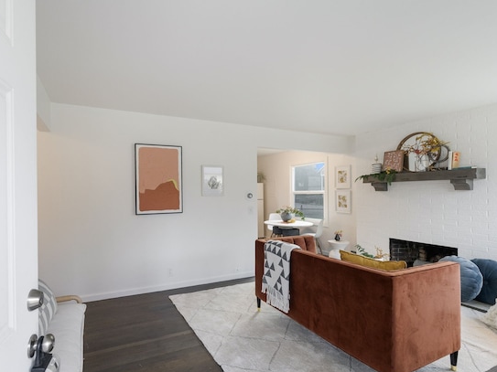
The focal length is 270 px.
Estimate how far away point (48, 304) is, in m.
1.840
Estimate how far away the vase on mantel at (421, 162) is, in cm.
416.4
